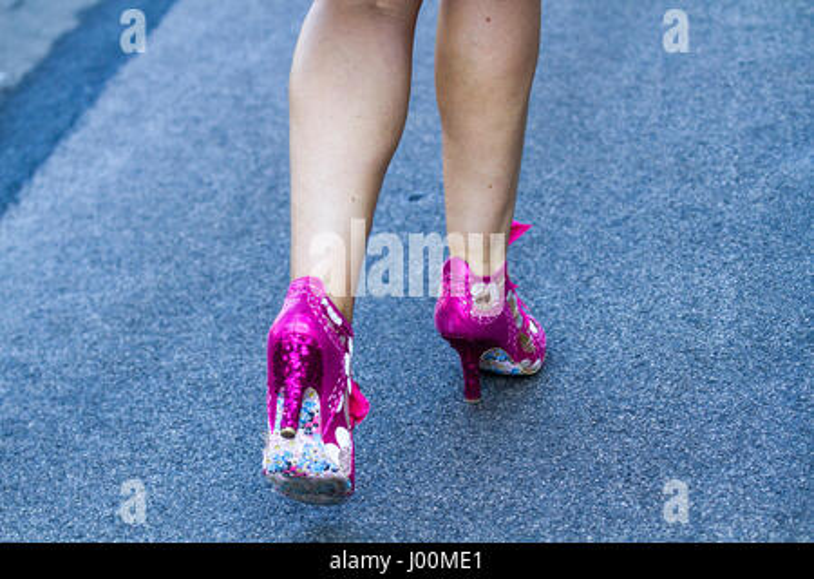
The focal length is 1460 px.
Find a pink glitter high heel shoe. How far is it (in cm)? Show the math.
Location: (312, 398)
Edge pixels: (308, 277), (315, 503)
Apparent size = sqrt((315 - 308)**2 + (503 - 277)**2) = 226 px
Actual size ~ 20.6 cm
Distance = focal length * actual size / apparent size = 1460 * 20.6 / 226 = 133.1 cm
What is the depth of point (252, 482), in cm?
155.7
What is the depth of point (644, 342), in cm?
166.9
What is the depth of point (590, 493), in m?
1.472
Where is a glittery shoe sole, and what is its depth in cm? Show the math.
Location: (306, 460)
Edge pixels: (281, 397), (324, 503)
Apparent size = sqrt((324 - 281)**2 + (503 - 397)**2) = 114 px
Actual size ~ 10.5 cm
Distance = focal length * actual size / apparent size = 1460 * 10.5 / 114 = 134.5 cm
